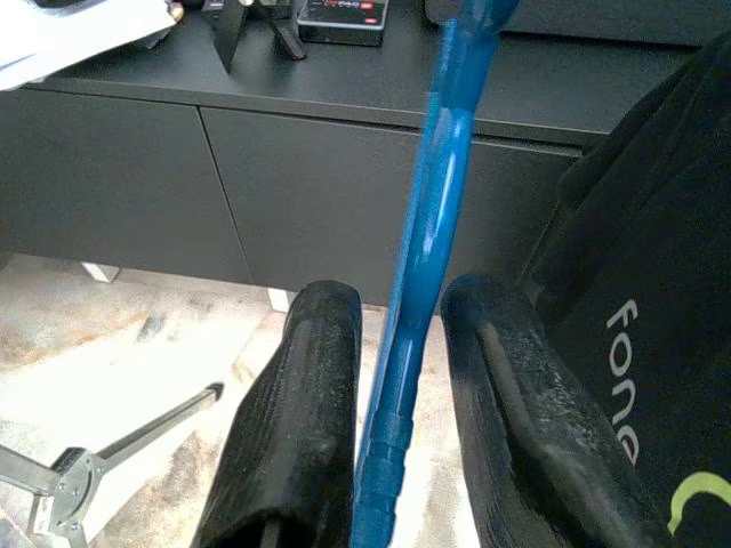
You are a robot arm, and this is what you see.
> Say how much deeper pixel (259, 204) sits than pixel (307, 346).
502 mm
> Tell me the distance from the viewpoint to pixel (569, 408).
60 mm
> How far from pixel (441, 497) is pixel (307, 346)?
788 mm
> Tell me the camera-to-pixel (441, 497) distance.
764 mm
